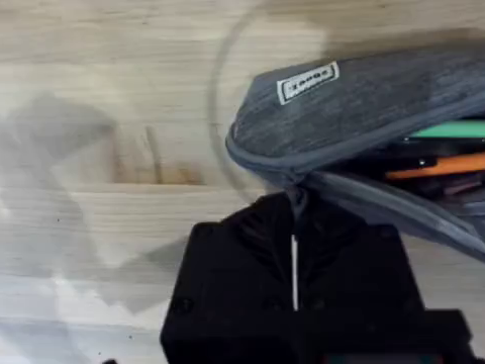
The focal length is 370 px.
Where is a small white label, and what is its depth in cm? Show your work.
Position in the image: (302, 82)
Edges: (278, 94), (339, 72)
Span in pixels = √((339 − 278)² + (94 − 72)²) = 65 px
True span ≈ 3.8 cm
Depth = focal length × true span ÷ span in pixels = 370 × 3.8 ÷ 65 = 21.6 cm
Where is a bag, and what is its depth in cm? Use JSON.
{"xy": [326, 110], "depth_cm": 21.2}
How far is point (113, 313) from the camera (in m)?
0.331
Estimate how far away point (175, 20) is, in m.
0.252
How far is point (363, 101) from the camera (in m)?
0.208
